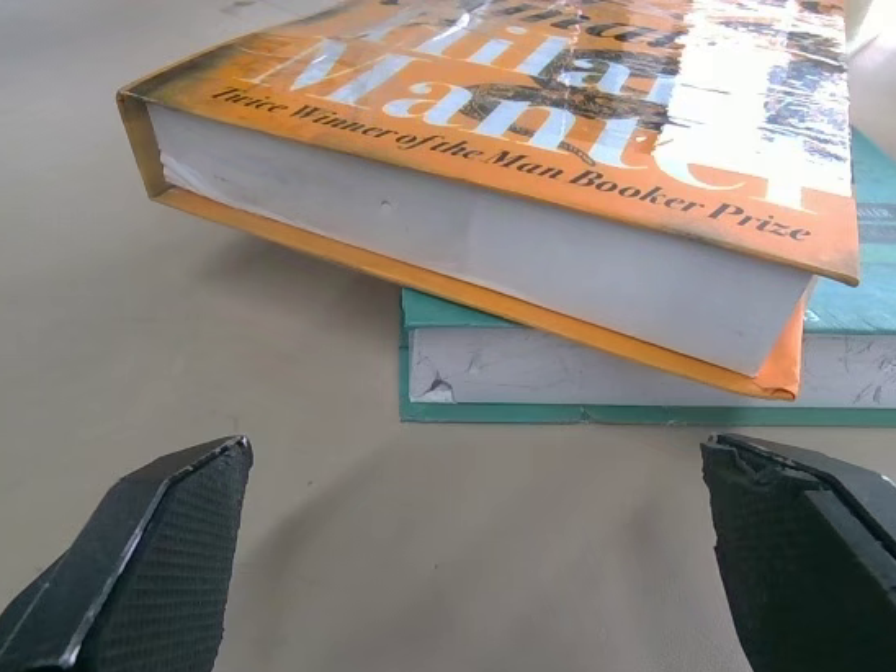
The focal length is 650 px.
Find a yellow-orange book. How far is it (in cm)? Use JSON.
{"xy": [615, 175], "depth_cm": 12.9}
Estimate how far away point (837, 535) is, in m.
0.07
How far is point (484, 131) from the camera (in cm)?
14.2
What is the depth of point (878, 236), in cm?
17.6
